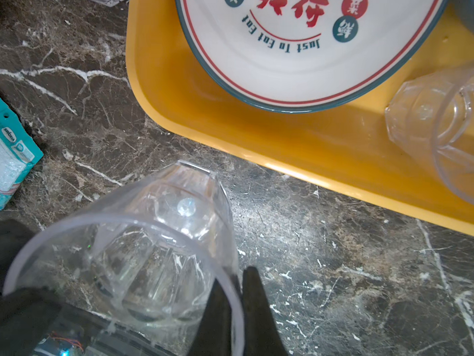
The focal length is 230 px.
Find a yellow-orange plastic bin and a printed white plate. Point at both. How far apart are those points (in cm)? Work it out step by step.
Yellow-orange plastic bin: pixel (331, 147), depth ≈ 21.9 cm
Printed white plate: pixel (304, 24), depth ≈ 18.5 cm
Gap in the image plane ≈ 10.0 cm
Depth gap = 21.9 - 18.5 = 3.4 cm
Total distance = sqrt(gap in the image plane^2 + depth gap^2) = sqrt(10.0^2 + 3.4^2) = 10.6 cm
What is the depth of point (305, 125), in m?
0.225
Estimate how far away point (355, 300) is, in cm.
25.7
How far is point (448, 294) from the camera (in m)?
0.235
